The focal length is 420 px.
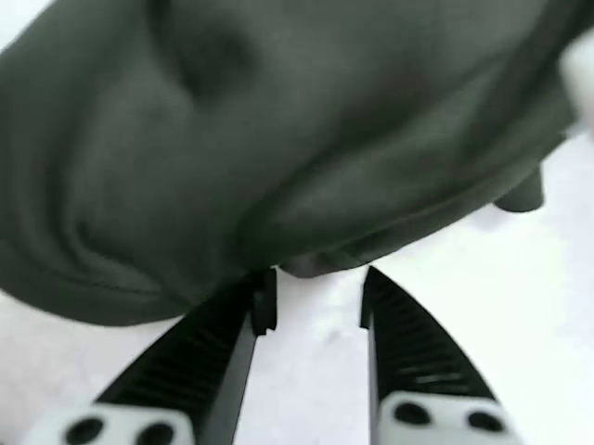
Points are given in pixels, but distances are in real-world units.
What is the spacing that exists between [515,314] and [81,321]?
0.502 ft

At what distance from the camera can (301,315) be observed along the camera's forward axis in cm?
15.1

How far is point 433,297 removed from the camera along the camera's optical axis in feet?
0.483

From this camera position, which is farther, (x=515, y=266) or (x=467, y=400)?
(x=515, y=266)

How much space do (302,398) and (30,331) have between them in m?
0.105

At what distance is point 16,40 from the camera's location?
0.372 feet

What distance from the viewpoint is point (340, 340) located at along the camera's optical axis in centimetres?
15.5

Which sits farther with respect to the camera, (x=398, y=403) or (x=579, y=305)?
(x=579, y=305)

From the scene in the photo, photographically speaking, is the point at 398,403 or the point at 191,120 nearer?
the point at 398,403

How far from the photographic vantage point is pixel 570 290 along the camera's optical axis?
5.71 inches

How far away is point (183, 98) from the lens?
120mm

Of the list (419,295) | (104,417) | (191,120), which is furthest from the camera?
(419,295)

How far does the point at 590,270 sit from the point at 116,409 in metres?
0.148

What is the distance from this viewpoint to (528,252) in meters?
0.140

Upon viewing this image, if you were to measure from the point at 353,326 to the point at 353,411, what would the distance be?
4.1 cm

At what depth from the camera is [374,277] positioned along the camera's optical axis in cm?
12.5

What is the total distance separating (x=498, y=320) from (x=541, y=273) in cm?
2.2

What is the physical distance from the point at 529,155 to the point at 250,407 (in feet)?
0.445

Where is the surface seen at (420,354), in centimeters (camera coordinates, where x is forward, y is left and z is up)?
(9.2, -2.7, -2.9)

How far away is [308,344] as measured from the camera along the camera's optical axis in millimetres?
156

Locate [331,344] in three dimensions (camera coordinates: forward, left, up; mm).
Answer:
(156, -13, -45)

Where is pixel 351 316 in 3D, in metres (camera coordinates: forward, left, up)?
(0.151, -0.020, -0.034)

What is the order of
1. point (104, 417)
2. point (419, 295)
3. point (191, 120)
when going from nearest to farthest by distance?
point (104, 417) → point (191, 120) → point (419, 295)
